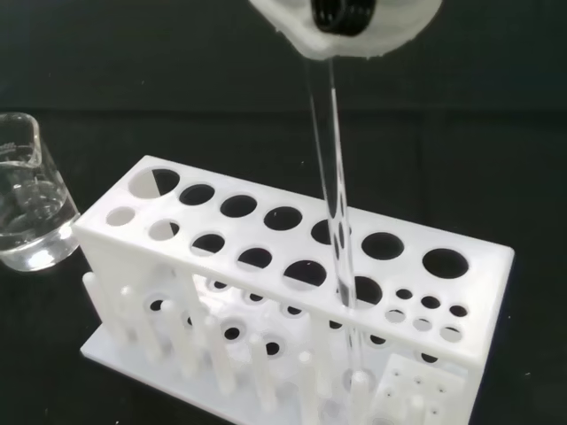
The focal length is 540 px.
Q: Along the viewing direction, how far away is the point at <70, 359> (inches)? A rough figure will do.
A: 14
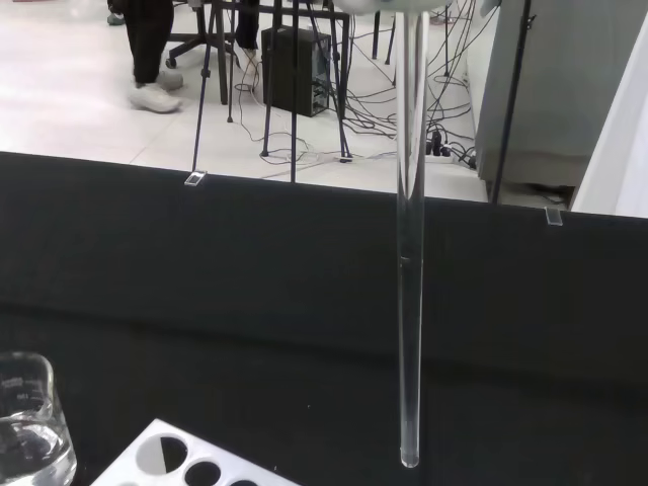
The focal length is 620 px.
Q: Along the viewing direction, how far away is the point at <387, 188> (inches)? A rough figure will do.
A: 99
